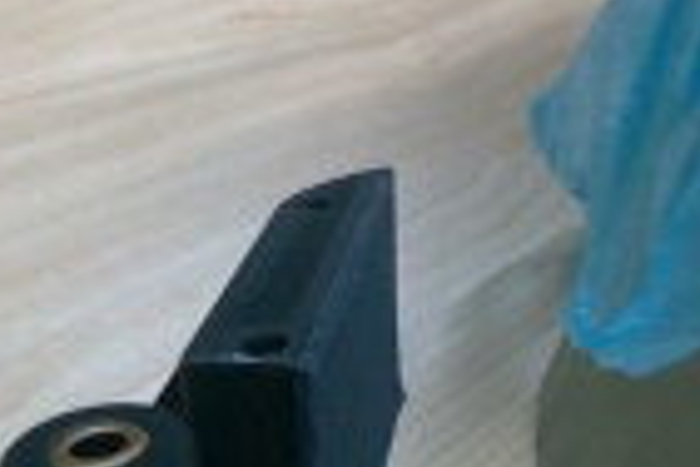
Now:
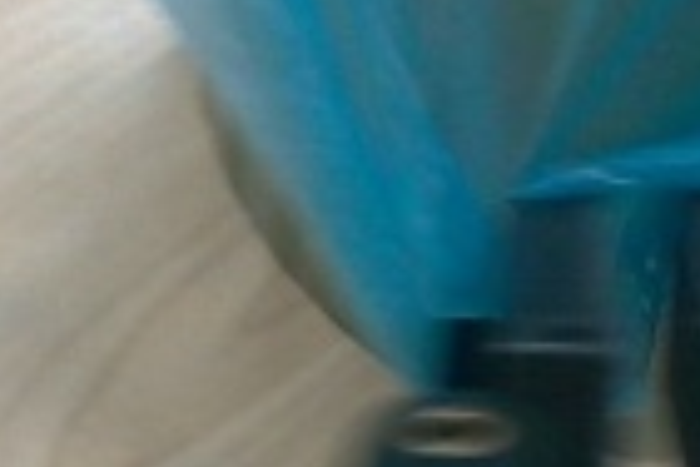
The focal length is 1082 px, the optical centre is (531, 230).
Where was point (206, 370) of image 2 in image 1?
out of view
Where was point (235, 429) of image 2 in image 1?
out of view
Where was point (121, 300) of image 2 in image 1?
out of view
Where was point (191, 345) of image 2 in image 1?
out of view
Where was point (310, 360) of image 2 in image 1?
out of view
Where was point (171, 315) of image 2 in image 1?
out of view
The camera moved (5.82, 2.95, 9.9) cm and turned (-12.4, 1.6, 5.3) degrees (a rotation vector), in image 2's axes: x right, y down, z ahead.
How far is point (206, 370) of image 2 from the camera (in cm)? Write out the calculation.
Match in image 1: out of view, so can't triangulate
Depth by eye ≈ 17.1 cm
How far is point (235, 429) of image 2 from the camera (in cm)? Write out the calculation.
Match in image 1: out of view, so can't triangulate
Depth by eye ≈ 16.8 cm
